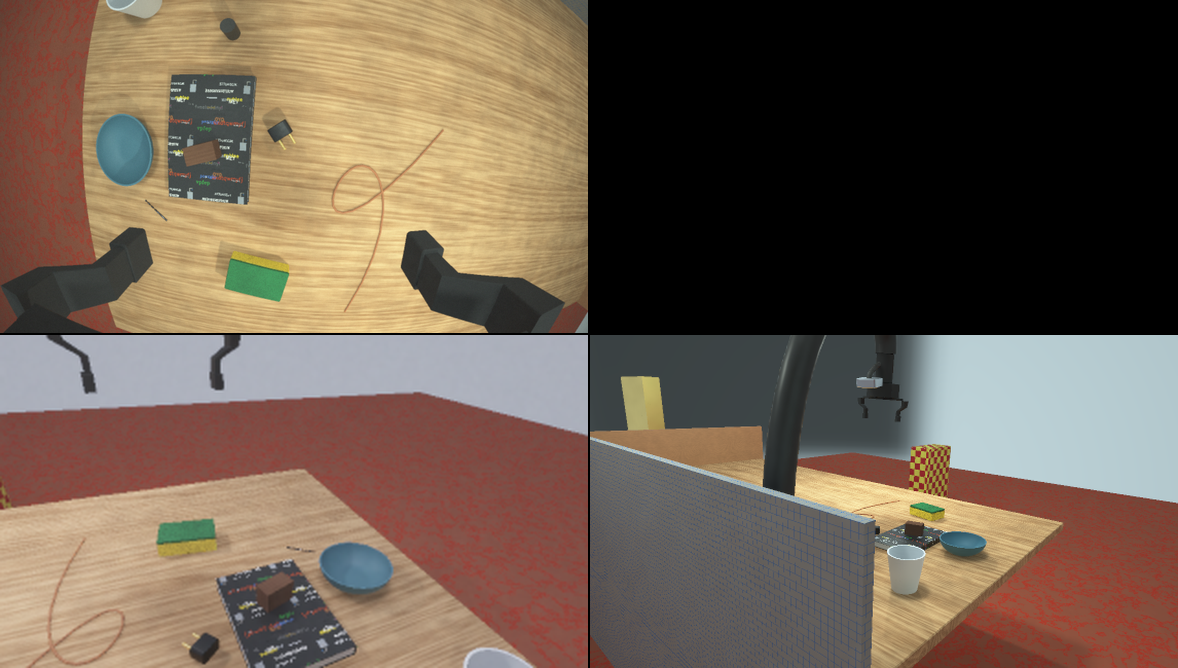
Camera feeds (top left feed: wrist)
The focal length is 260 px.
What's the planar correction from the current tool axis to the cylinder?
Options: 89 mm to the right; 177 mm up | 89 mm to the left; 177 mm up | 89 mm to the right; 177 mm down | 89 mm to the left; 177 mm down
89 mm to the left; 177 mm up
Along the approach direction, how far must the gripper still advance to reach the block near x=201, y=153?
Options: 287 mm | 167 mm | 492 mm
287 mm
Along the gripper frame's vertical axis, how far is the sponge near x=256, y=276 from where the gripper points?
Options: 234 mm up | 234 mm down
234 mm down
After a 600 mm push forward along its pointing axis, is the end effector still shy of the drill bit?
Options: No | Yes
No
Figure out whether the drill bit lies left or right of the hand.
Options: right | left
left
